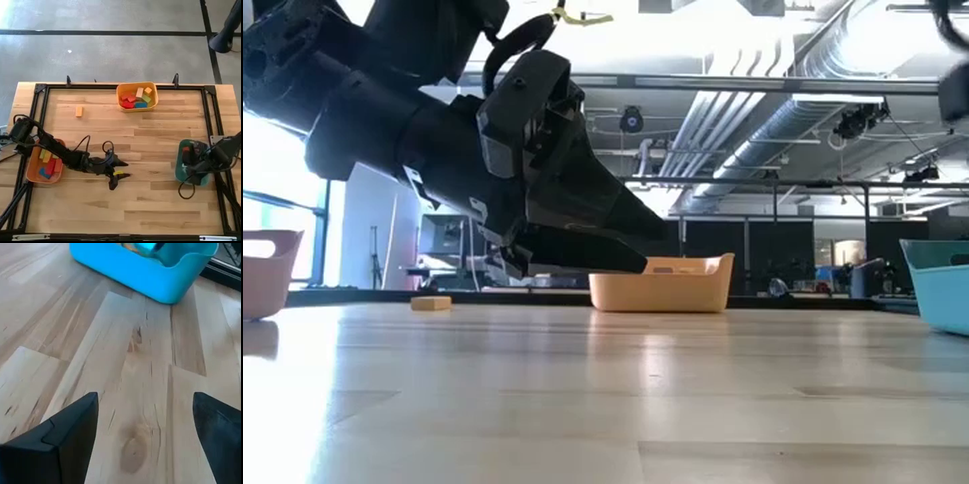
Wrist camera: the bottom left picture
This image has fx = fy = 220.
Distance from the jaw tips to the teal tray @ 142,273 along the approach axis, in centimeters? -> 20.5 cm.
